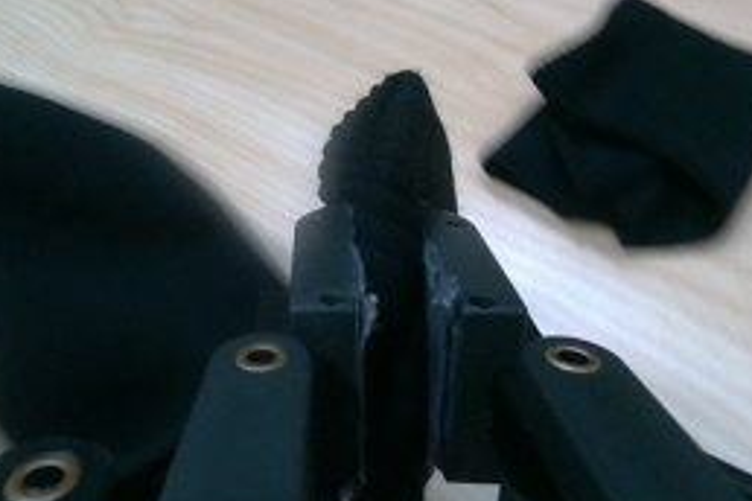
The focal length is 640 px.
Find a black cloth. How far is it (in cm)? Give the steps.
Location: (633, 152)
Edges: (534, 75), (751, 176)
Size in the image = sqrt((751 - 534)^2 + (176 - 75)^2) = 239 px
Physical size: about 8.0 cm
Depth = focal length * physical size / size in the image = 640 * 8.0 / 239 = 21.4 cm
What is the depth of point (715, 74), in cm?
23.0
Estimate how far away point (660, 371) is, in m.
0.19
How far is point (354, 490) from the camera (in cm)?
8.2
